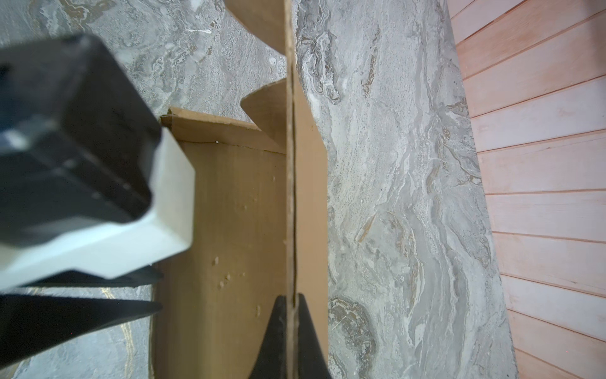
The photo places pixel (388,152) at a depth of 0.34 m.
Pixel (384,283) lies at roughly 0.32 m from the camera.
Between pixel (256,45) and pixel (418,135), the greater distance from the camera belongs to pixel (418,135).
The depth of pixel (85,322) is 0.10 m.
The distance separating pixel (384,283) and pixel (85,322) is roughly 0.34 m.
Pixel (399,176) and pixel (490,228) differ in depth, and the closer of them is pixel (399,176).
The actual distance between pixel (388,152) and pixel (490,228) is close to 0.27 m.
